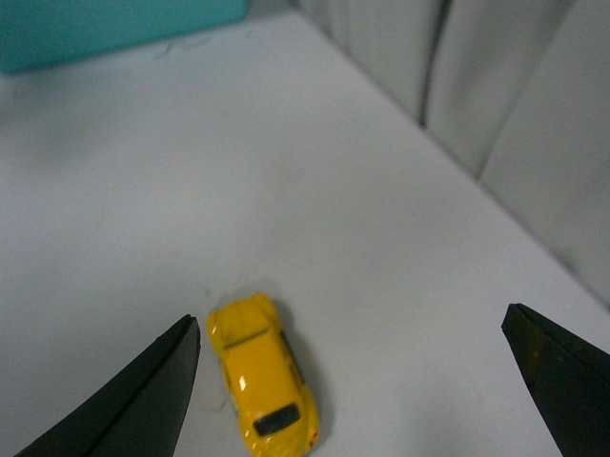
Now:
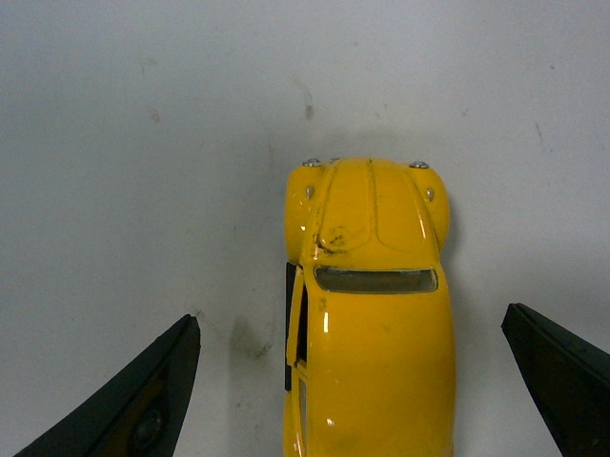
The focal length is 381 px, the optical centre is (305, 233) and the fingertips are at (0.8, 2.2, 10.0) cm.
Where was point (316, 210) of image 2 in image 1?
[218, 326]
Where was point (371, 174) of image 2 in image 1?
[236, 305]
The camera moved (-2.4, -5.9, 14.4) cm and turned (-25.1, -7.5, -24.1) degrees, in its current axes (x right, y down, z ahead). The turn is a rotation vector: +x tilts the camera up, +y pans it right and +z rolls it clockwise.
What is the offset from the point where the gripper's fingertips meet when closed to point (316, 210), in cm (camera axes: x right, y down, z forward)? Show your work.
In image 1: (218, 326)
Lens distortion: small
With the camera's turn undone = (218, 326) rotated by (25.1, 7.5, 24.1) degrees = (273, 128)
Shift in y = 128 - 210 = -82 px
Pixels from centre = 128 - 233 = -105 px
Depth = (focal length * move down - pixels from centre * move ahead) / shift = (381 * (-5.9) - (-105) * 14.4) / (-82) = (-2247.9 - (-1512)) / (-82) = -735.9 / (-82) = 9.0 cm
Right of the camera = (x - centre x) * depth / focal length = (316 - 305) * 9.0 / 381 = 0.3 cm
Down from the camera = (y - centre y) * depth / focal length = (210 - 233) * 9.0 / 381 = -0.5 cm
Offset = (right, down, depth) - fingertips = (0.3, -0.5, 9.0) - (0.8, 2.2, 10.0) = (-0.5, -2.7, -1.0) cm
If I closed now, would that point be between the fingertips? no
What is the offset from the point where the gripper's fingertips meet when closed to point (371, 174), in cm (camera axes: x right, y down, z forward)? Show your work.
In image 1: (236, 305)
Lens distortion: small
With the camera's turn undone = (236, 305) rotated by (25.1, 7.5, 24.1) degrees = (297, 115)
Shift in x = 297 - 371 = -74 px
Pixels from centre = 297 - 305 = -8 px
Depth = (focal length * move right - pixels from centre * move ahead) / shift = (381 * (-2.4) - (-8) * 14.4) / (-74) = (-914.4 - (-115.2)) / (-74) = -799.2 / (-74) = 10.8 cm
Right of the camera = (x - centre x) * depth / focal length = (371 - 305) * 10.8 / 381 = 1.9 cm
Down from the camera = (y - centre y) * depth / focal length = (174 - 233) * 10.8 / 381 = -1.7 cm
Offset = (right, down, depth) - fingertips = (1.9, -1.7, 10.8) - (0.8, 2.2, 10.0) = (1.1, -3.9, 0.8) cm
If I closed now, would that point be between the fingertips? no
